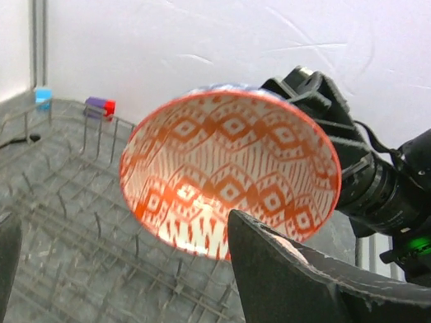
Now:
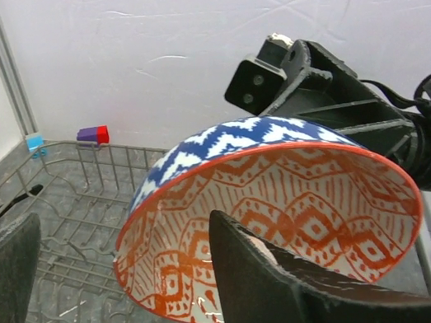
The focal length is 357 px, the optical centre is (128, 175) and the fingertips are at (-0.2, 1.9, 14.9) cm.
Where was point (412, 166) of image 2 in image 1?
[369, 199]
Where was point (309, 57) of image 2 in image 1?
[319, 84]
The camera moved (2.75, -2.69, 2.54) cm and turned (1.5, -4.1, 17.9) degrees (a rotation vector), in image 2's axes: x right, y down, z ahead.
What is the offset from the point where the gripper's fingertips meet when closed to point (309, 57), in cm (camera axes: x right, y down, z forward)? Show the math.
Same point in image 1: (319, 84)
Lens distortion: small
With the camera's turn undone = (319, 84) rotated by (-1.5, 4.1, -17.9) degrees = (313, 31)
Shift in y = 31 - 57 = -26 px
Pixels from centre = 31 - 175 = -144 px
Depth = (focal length * move down - pixels from centre * move ahead) / shift = (357 * (-2.69) - (-144) * 2.54) / (-26) = (-960.33 - (-365.76)) / (-26) = -594.57 / (-26) = 22.9 cm
Right of the camera ≈ 11.8 cm
Down from the camera ≈ -7.6 cm
Offset = (right, down, depth) - fingertips = (11.8, -7.6, 22.9) - (-0.2, 1.9, 14.9) = (12.0, -9.5, 8.0) cm
Is that point where the fingertips would close? no
